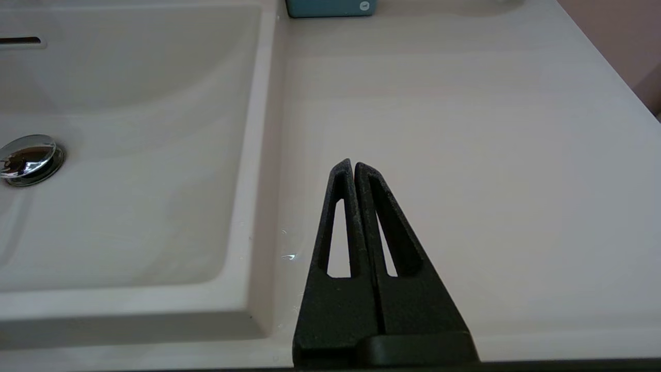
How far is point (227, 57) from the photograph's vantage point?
0.385 meters

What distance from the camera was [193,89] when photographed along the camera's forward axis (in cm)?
40.3

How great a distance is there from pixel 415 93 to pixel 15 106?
1.625 feet

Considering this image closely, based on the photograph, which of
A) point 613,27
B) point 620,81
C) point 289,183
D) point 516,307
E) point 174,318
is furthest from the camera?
point 613,27

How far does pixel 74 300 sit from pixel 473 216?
28.2 cm

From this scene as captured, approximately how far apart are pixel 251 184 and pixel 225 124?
0.488ft

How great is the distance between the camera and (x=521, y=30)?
41.6cm

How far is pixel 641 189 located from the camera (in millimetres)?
291

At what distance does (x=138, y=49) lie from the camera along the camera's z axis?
381mm

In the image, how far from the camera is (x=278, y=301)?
244mm

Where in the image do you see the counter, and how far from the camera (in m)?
(465, 129), 0.331 m

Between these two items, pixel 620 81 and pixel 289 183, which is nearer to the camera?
pixel 289 183

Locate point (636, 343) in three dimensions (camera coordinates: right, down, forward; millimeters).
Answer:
(206, 105, 222)

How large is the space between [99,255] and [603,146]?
0.493m

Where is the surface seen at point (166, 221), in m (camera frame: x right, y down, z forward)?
(-0.160, 0.033, 0.320)

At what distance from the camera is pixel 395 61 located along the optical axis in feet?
1.268

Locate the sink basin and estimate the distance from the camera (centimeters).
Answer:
(129, 181), 35.8 centimeters

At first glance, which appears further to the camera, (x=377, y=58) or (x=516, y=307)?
(x=377, y=58)

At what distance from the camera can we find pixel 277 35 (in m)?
0.344
